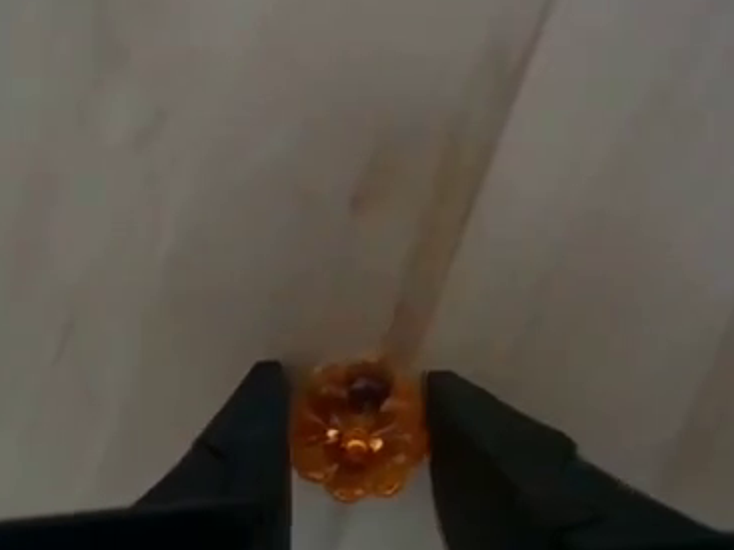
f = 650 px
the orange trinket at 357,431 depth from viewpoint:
0.100 metres
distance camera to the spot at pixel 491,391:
0.109 metres
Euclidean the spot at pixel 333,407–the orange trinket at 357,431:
0.005 metres
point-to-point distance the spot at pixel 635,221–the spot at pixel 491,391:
0.036 metres
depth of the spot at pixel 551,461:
0.067 metres
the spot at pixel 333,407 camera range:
0.101 metres
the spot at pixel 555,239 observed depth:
0.105 metres
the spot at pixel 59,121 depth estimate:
0.104 metres
